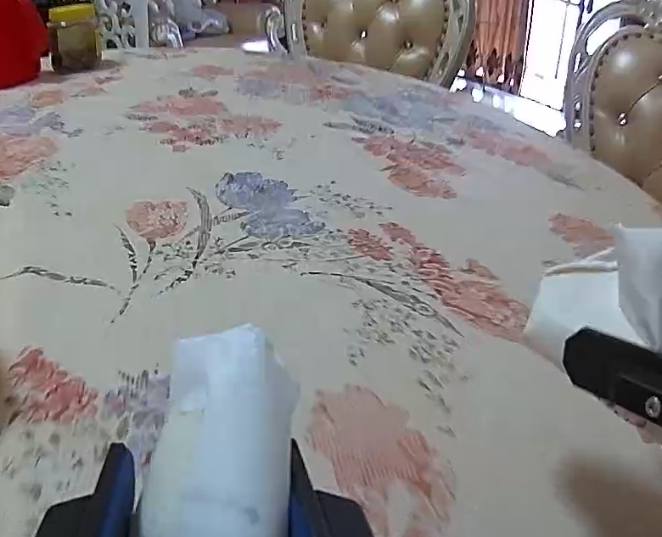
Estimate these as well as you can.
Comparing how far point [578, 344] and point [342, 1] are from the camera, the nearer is point [578, 344].
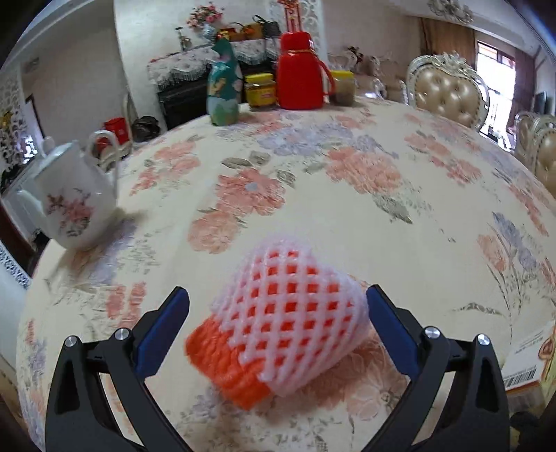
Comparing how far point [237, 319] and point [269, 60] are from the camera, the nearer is point [237, 319].
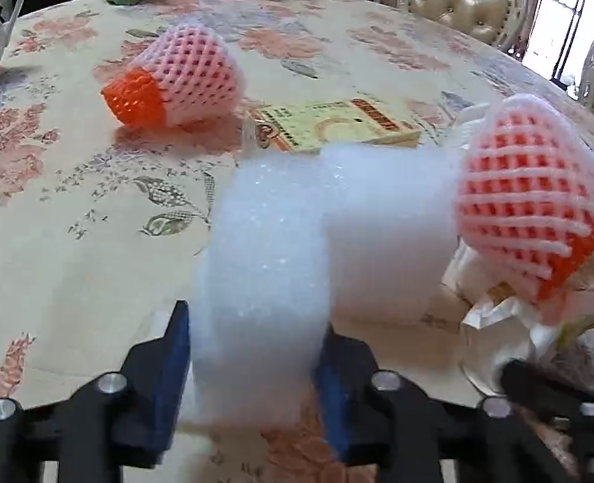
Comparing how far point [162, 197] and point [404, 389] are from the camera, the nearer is point [404, 389].
